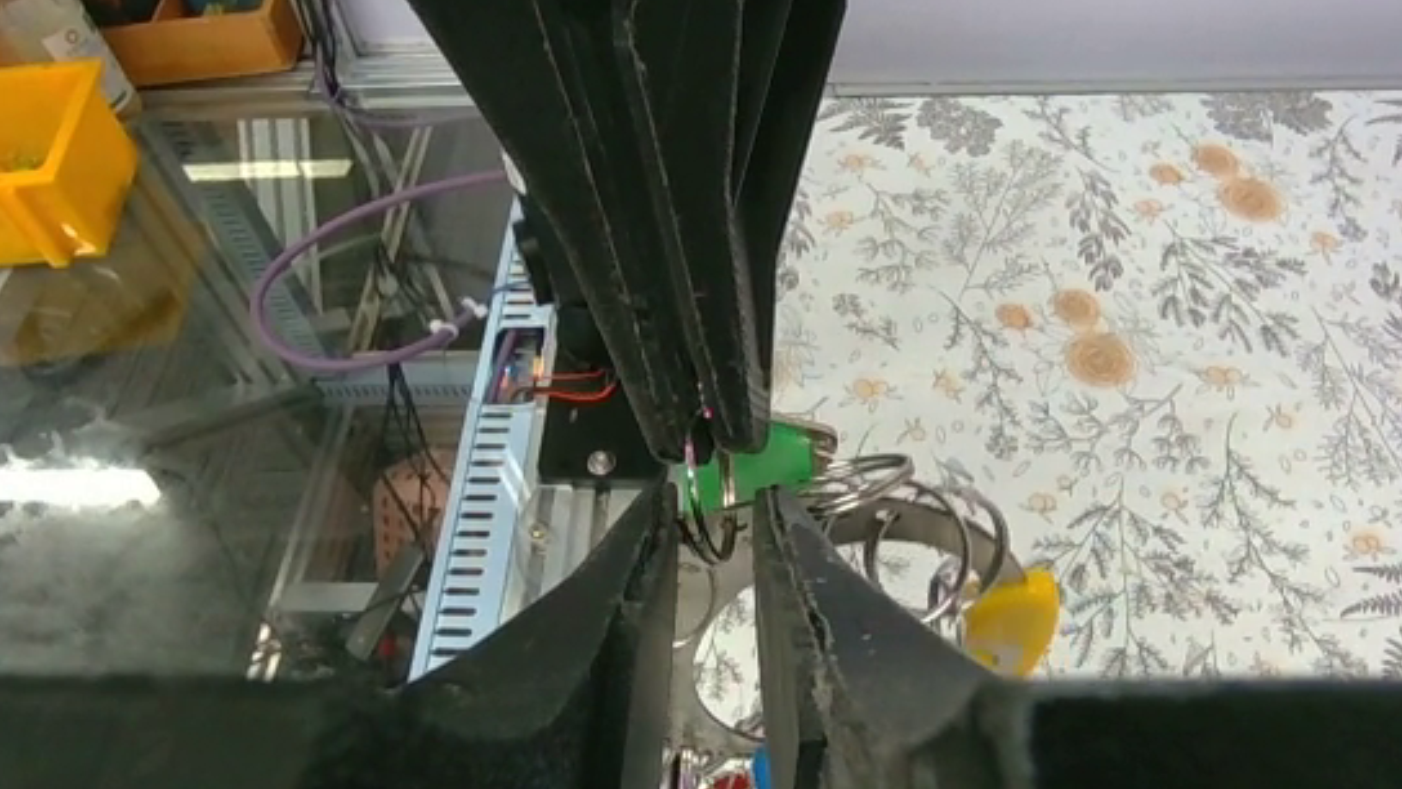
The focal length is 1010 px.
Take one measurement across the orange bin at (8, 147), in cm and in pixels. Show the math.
Real size ≈ 13.5 cm
Edge pixels: (3, 70), (17, 265)
Size in pixels = √((17 − 3)² + (265 − 70)²) = 196 px
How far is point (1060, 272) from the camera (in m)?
0.63
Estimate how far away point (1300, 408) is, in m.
0.56
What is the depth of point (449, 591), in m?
0.52
